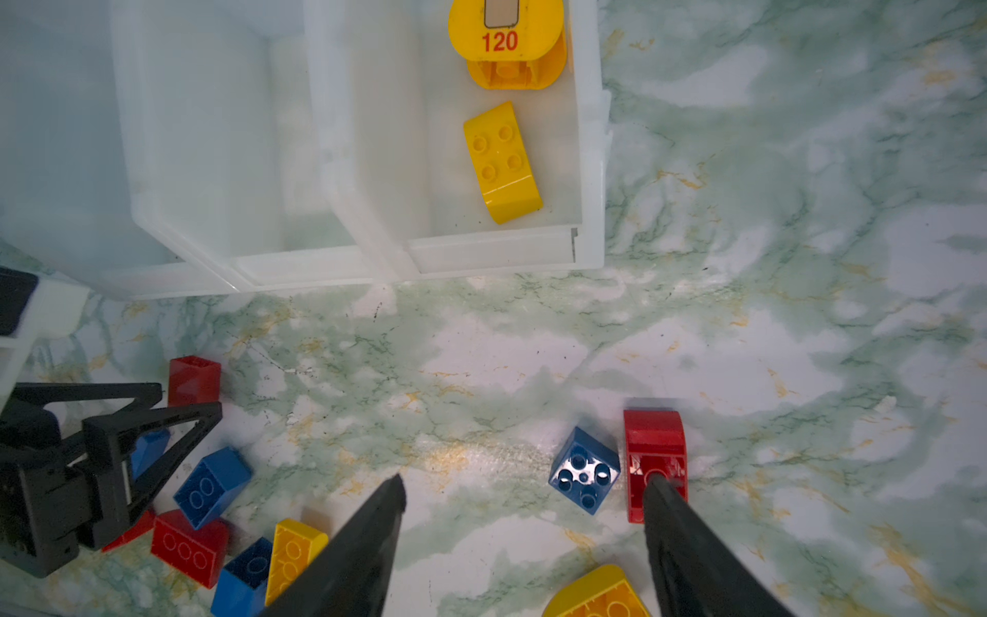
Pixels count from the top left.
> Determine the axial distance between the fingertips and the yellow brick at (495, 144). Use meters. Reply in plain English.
That'd be 0.157 m.
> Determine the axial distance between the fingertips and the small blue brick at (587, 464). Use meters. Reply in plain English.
The small blue brick at (587, 464): 0.080 m.
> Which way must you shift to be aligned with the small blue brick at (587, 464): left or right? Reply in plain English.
right
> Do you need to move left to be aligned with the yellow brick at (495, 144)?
yes
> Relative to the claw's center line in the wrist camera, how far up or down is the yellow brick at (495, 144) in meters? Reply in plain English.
Roughly 0.072 m up.
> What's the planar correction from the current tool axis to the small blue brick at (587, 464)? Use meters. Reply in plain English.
Shift 0.042 m right and 0.086 m down.
